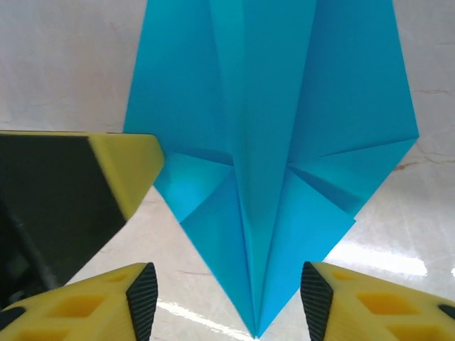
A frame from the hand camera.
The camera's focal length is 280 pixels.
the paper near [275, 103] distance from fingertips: 0.071 metres
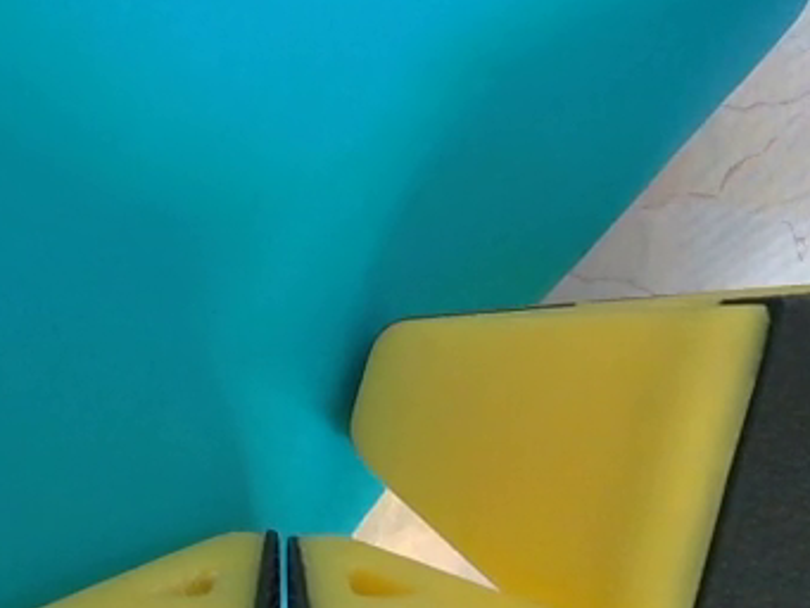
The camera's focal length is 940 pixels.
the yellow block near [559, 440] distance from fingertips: 0.031 metres
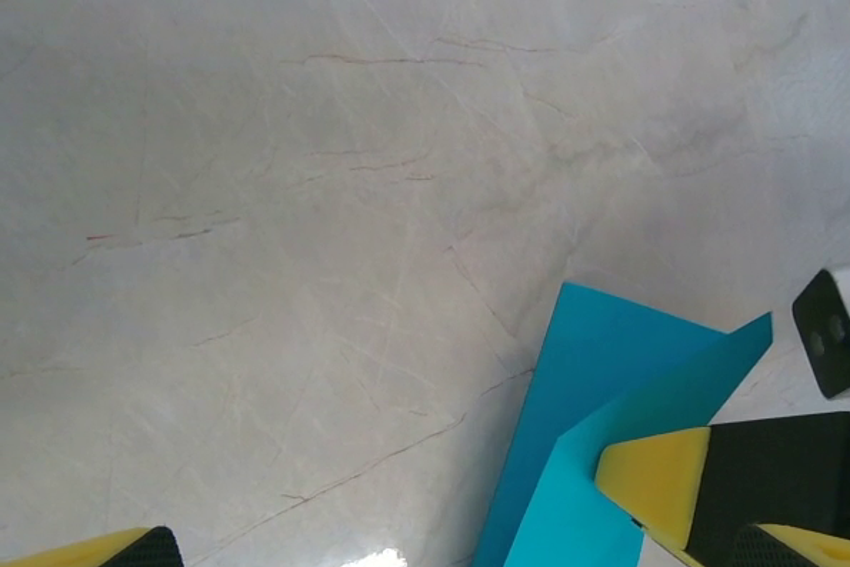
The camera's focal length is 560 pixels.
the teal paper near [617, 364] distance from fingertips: 0.135 metres
